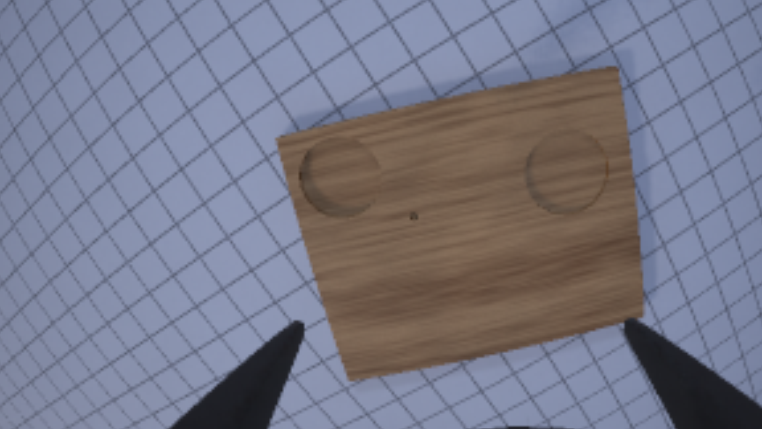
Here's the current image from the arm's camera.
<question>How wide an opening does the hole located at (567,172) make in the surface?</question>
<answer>around 4.1 centimeters</answer>
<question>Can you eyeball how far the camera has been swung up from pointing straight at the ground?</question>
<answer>around 16°</answer>
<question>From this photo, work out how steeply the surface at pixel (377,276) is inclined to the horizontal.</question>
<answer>around 0°</answer>
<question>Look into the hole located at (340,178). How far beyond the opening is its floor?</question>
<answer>around 0.5 centimeters</answer>
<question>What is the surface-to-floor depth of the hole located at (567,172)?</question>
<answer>around 0.3 centimeters</answer>
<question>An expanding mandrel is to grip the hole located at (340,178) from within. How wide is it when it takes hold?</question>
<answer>around 3.8 centimeters</answer>
